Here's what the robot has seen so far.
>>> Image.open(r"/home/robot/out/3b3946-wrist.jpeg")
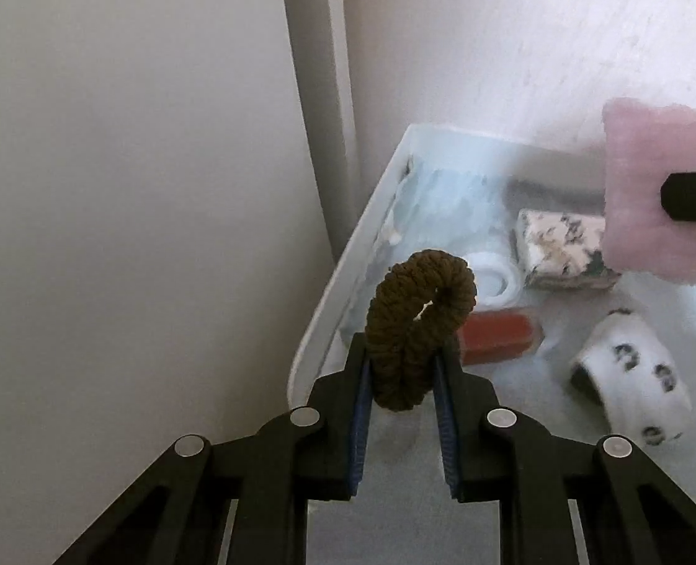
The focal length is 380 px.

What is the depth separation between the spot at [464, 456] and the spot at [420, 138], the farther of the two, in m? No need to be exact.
0.22
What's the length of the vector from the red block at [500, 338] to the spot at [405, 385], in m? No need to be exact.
0.08
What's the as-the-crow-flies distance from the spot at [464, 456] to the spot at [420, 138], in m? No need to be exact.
0.27
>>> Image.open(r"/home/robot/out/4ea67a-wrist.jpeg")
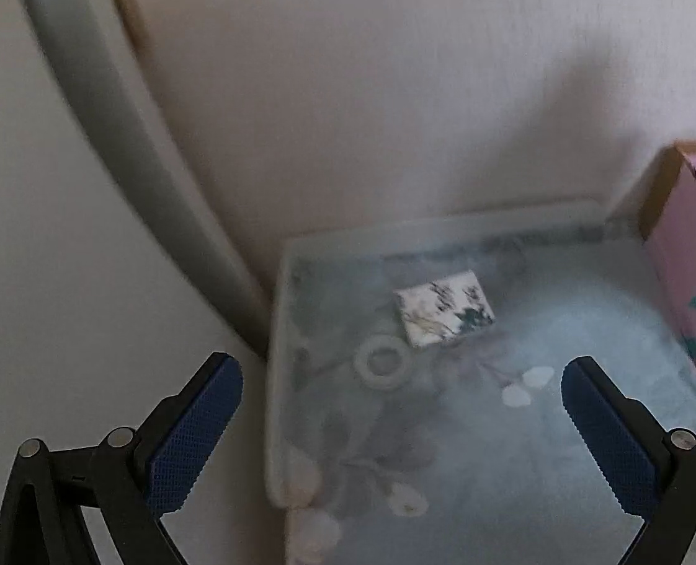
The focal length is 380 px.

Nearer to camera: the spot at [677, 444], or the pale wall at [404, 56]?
spot at [677, 444]
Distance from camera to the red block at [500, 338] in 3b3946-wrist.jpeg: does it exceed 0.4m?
nope
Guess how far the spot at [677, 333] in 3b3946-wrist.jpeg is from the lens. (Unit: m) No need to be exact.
0.17
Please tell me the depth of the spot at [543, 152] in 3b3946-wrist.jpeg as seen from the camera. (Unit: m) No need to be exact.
0.25
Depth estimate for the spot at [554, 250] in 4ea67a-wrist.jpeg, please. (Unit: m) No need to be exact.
0.32
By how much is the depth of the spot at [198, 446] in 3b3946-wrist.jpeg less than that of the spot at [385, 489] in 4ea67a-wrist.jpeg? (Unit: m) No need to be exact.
0.18
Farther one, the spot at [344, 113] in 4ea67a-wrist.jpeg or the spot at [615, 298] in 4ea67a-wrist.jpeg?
spot at [615, 298] in 4ea67a-wrist.jpeg
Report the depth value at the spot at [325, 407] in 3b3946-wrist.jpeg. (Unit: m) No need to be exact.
0.09
